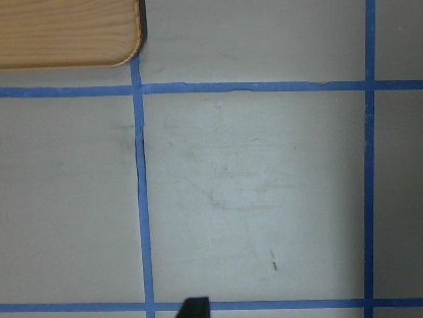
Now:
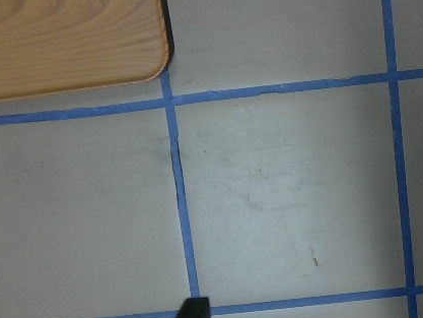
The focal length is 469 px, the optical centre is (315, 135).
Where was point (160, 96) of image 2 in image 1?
[128, 82]
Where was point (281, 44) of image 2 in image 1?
[258, 41]
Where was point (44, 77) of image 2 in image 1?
[8, 52]
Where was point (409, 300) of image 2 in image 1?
[366, 312]
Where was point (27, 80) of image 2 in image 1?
out of view
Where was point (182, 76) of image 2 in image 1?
[152, 64]
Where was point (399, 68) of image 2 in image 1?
[376, 77]
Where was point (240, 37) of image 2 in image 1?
[217, 29]
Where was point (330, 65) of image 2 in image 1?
[307, 68]
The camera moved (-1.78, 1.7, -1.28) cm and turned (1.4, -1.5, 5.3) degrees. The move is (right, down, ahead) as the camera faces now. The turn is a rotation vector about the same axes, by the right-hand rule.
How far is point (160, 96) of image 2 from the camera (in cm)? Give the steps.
Match in image 1: (128, 82)
Lens distortion: small
With the camera's turn undone = (128, 82) rotated by (-1.4, 1.5, -5.3) degrees = (139, 111)
Disparity in x = 139 - 160 = -21 px
Pixels from centre = 139 - 315 = -176 px
Depth = (focal length × move right - pixels from centre × move ahead) / disparity = (469 × (-1.78) - (-176) × (-1.28)) / (-21) = (-834.82 - 225.28) / (-21) = -1060.1 / (-21) = 50.5 cm
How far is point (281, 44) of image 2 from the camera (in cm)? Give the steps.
Match in image 1: (258, 41)
Lens distortion: small
With the camera's turn undone = (258, 41) rotated by (-1.4, 1.5, -5.3) degrees = (263, 58)
Disparity in x = 263 - 281 = -18 px
Pixels from centre = 263 - 315 = -52 px
Depth = (focal length × move right - pixels from centre × move ahead) / disparity = (469 × (-1.78) - (-52) × (-1.28)) / (-18) = (-834.82 - 66.56) / (-18) = -901.38 / (-18) = 50.1 cm
